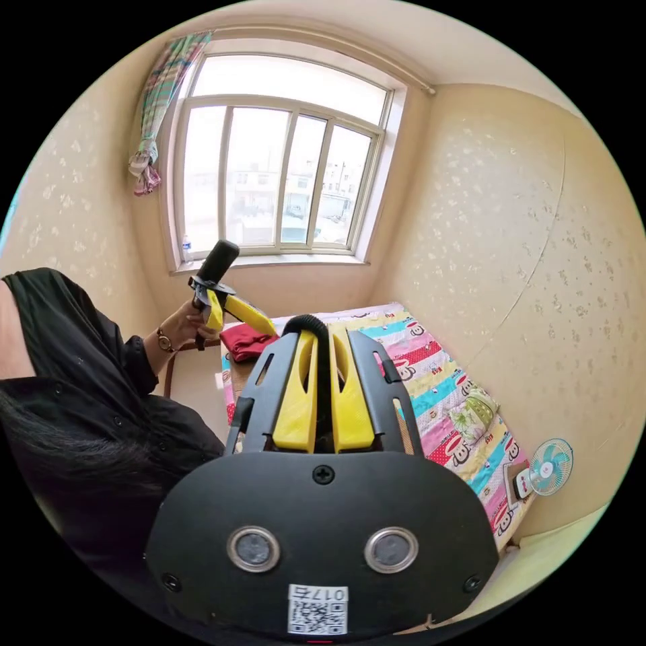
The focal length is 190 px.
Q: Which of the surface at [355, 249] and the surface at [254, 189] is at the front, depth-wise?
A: The surface at [254, 189].
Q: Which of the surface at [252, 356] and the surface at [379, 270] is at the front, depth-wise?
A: The surface at [252, 356].
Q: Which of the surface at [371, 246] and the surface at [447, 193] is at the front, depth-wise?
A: The surface at [447, 193].
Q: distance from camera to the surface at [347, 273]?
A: 2.05 metres.
